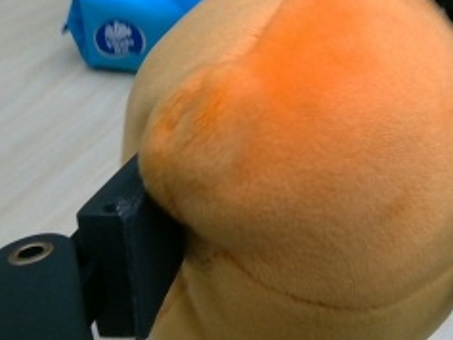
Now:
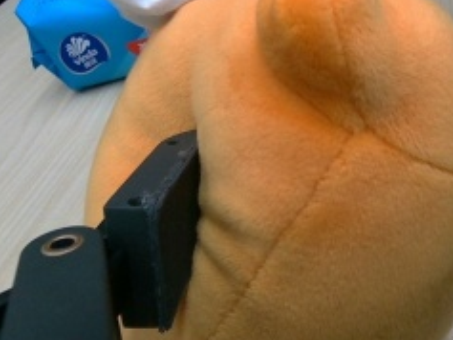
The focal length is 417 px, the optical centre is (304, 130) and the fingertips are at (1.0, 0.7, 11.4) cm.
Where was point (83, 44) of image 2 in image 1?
[124, 32]
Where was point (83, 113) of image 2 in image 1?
[95, 91]
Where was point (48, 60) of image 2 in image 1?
[80, 31]
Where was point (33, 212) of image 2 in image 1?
[32, 174]
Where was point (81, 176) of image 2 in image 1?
[88, 154]
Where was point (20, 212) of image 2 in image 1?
[16, 169]
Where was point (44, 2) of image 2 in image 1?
out of view
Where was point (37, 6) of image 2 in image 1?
out of view
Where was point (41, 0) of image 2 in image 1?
out of view
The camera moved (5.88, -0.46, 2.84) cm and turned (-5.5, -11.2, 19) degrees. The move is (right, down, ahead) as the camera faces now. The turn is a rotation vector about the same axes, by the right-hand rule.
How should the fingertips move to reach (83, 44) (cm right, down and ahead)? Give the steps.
Match in image 1: (124, 32)
Lens distortion: small
Without the rotation = (124, 32) rotated by (5.5, 11.2, -19) degrees = (184, 46)
Disparity in x = 184 - 83 = 101 px
Pixels from centre = 184 - 304 = -120 px
Depth = (focal length * move right - pixels from centre * move ahead) / disparity = (417 * 5.88 - (-120) * 2.84) / 101 = (2451.96 - (-340.8)) / 101 = 2792.76 / 101 = 27.7 cm
Right of the camera ≈ -14.9 cm
Down from the camera ≈ -5.7 cm
Offset = (right, down, depth) - fingertips = (-14.9, -5.7, 27.7) - (1.0, 0.7, 11.4) = (-15.9, -6.4, 16.3) cm
Between the fingers? no
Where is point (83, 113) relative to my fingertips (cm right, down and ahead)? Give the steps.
Match in image 1: (95, 91)
Lens distortion: small
Without the rotation = (95, 91) rotated by (5.5, 11.2, -19) degrees = (179, 108)
Disparity in x = 179 - 83 = 96 px
Pixels from centre = 179 - 304 = -125 px
Depth = (focal length * move right - pixels from centre * move ahead) / disparity = (417 * 5.88 - (-125) * 2.84) / 96 = (2451.96 - (-355)) / 96 = 2806.96 / 96 = 29.2 cm
Right of the camera = (x - centre x) * depth / focal length = (83 - 304) * 29.2 / 417 = -15.5 cm
Down from the camera = (y - centre y) * depth / focal length = (113 - 130) * 29.2 / 417 = -1.2 cm
Offset = (right, down, depth) - fingertips = (-15.5, -1.2, 29.2) - (1.0, 0.7, 11.4) = (-16.5, -1.9, 17.8) cm
Between the fingers? no
